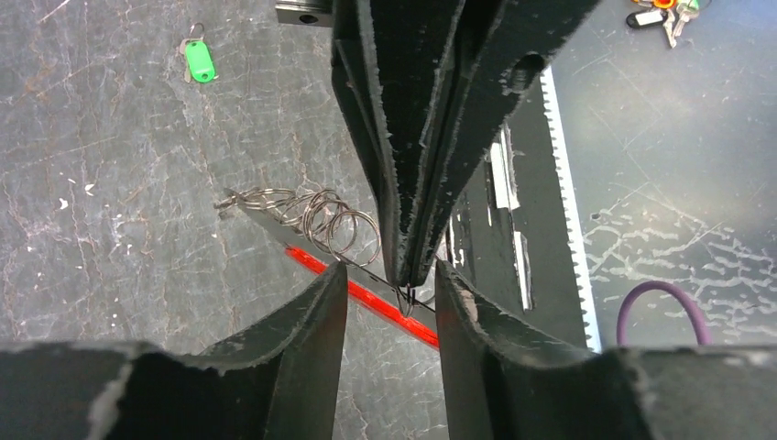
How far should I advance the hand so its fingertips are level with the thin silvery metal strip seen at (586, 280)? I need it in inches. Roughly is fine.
4

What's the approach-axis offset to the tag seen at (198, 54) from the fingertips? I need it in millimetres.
312

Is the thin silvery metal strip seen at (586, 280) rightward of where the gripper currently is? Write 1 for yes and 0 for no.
1

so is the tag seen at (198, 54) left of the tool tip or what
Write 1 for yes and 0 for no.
1

